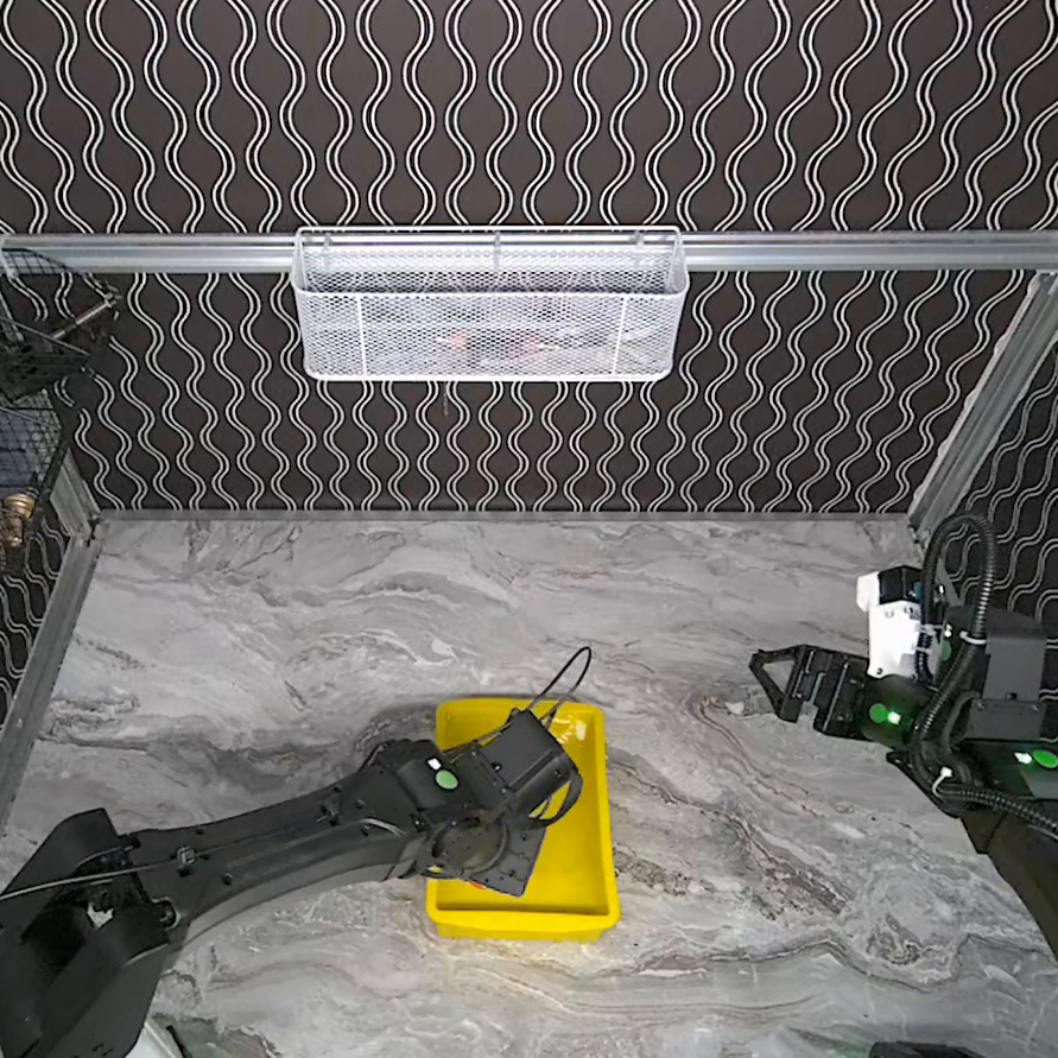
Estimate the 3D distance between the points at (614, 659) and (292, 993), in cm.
52.1
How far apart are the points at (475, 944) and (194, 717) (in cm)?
41.4
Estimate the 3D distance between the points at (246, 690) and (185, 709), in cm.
7.2
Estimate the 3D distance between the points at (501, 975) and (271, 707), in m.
0.404
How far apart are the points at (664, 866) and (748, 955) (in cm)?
11.3
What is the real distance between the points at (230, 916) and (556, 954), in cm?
46.7
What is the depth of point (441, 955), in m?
0.864
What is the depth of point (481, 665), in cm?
107.6
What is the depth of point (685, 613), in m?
1.132
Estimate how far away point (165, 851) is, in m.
0.473
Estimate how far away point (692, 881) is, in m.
0.908
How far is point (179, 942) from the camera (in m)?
0.456
